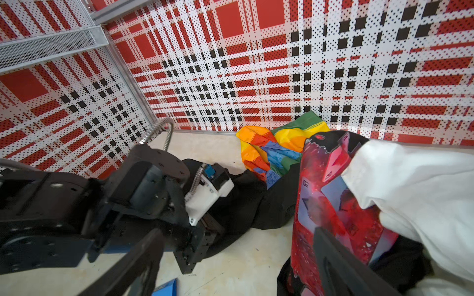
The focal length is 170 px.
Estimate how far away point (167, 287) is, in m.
0.30
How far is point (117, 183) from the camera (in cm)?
17.2
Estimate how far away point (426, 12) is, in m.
0.32
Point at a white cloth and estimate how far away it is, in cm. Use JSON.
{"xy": [418, 183], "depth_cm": 15.9}
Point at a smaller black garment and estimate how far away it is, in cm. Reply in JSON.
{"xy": [254, 207], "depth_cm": 38.2}
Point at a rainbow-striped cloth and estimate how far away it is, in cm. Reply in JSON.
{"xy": [270, 149], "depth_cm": 49.2}
